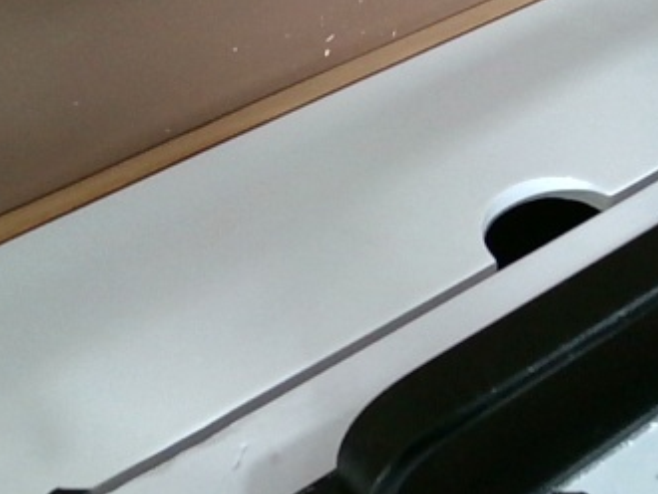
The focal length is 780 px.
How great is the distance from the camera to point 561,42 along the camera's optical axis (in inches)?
11.00

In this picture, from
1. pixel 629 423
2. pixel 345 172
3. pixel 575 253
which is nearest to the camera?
pixel 629 423

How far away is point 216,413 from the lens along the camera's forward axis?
192 millimetres

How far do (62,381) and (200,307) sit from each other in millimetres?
40

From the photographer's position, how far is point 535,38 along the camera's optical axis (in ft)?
0.933

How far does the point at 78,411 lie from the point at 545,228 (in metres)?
0.138

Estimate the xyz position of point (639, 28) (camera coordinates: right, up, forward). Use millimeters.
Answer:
(116, 81, 279)

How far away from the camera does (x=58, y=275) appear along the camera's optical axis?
0.785 ft

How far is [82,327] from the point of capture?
221 millimetres

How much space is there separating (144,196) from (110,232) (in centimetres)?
1.7

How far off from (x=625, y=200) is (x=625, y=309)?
7.6cm

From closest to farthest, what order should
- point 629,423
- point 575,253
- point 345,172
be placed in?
point 629,423 → point 575,253 → point 345,172

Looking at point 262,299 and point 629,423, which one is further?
point 262,299

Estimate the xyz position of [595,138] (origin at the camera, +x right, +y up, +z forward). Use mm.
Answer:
(85, 35, 240)

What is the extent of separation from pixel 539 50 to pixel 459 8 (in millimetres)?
40

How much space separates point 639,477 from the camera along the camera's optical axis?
0.520 ft

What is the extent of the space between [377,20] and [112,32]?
98mm

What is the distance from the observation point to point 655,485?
15.7cm

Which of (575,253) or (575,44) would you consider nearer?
(575,253)

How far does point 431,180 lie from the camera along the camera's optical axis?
23.9 cm

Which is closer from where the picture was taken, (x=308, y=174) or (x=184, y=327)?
(x=184, y=327)

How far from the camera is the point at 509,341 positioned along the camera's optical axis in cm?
15.2

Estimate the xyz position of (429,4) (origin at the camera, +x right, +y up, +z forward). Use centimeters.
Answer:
(3.9, 9.3, 29.1)
